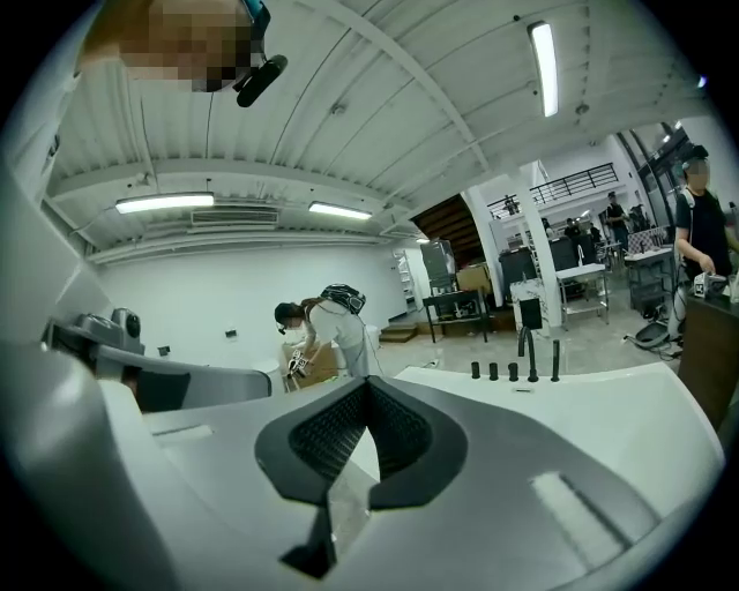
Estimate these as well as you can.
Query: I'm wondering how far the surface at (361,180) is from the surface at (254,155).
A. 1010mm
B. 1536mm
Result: B
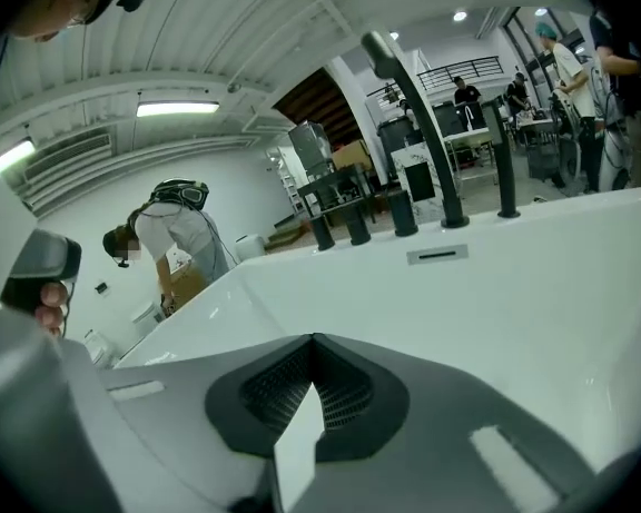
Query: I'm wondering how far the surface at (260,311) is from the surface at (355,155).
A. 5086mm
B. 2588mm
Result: B
